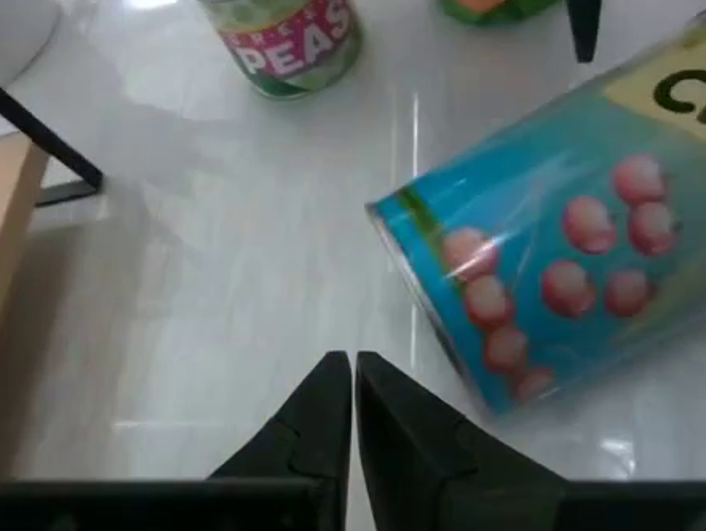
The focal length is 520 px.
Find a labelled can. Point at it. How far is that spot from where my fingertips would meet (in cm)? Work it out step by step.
Where the fingertips would meet: at (352, 373), depth ≈ 11.0 cm
Labelled can: at (622, 213), depth ≈ 10.7 cm
Forward = object depth − fingertip depth = 10.7 − 11.0 = -0.3 cm
Right of the fingertips ≈ 5.6 cm
Down from the fingertips ≈ -3.4 cm
Distance = √(forward² + right² + down²) = √((-0.3)² + 5.6² + (-3.4)²) = 6.6 cm
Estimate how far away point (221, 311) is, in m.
0.211
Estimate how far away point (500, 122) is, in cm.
20.0
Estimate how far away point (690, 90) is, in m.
0.108
